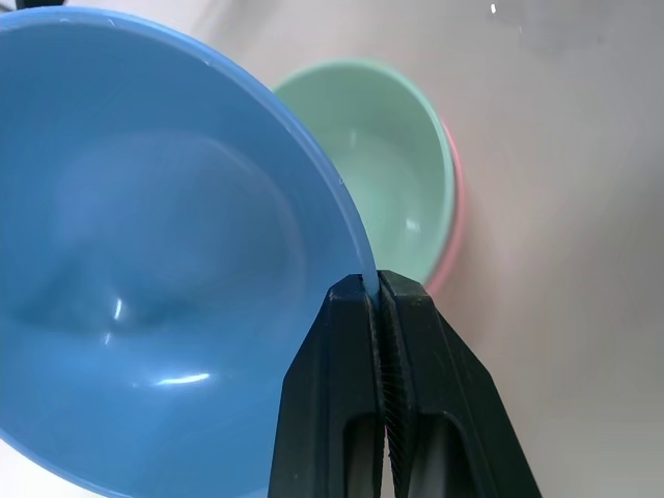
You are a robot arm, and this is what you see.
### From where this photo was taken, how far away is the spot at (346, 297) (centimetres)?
roughly 7.7 centimetres

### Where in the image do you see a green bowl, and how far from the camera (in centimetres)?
(378, 166), 22.8 centimetres

